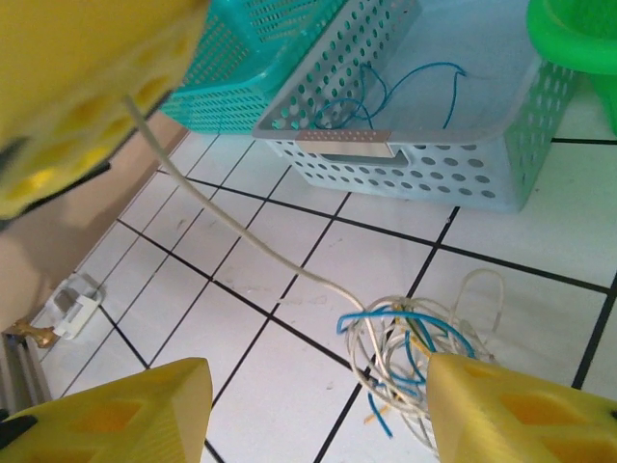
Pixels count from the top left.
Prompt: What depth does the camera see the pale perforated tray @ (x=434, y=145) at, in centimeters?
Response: Maybe 20.0 cm.

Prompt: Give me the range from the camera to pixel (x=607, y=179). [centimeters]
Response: The camera is 22.4 cm from pixel (x=607, y=179).

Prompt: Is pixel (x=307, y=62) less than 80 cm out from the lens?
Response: yes

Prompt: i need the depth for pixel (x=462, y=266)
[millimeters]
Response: I'd say 244 mm.

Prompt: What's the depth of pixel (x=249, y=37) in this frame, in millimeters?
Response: Its depth is about 644 mm.

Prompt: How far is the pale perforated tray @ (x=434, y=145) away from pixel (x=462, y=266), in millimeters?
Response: I'd say 87 mm.

